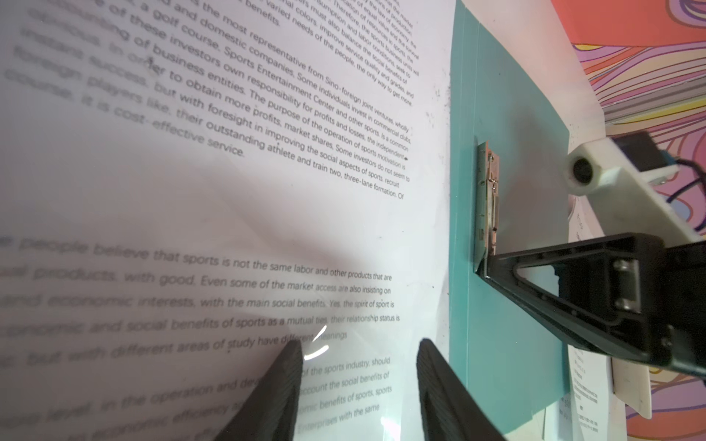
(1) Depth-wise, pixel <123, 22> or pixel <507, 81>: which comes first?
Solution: Pixel <123, 22>.
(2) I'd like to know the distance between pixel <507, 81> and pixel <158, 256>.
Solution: 0.304 m.
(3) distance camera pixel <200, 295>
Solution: 0.081 m.
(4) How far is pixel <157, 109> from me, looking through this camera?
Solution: 0.077 m.
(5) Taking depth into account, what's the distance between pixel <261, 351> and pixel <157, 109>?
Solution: 0.083 m.
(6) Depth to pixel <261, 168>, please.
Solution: 0.095 m.
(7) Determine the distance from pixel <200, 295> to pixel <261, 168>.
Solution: 0.046 m.
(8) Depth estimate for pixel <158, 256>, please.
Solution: 0.075 m.
